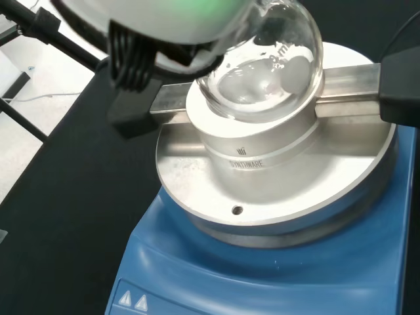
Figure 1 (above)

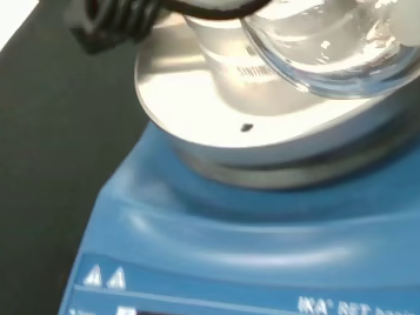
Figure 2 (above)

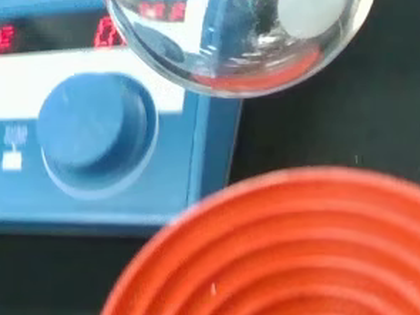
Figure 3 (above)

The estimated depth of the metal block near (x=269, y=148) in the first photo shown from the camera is 20.4 cm.
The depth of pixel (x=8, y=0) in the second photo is 226.4 cm.
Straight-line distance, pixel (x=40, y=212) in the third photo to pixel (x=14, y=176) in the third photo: 1.8 cm.
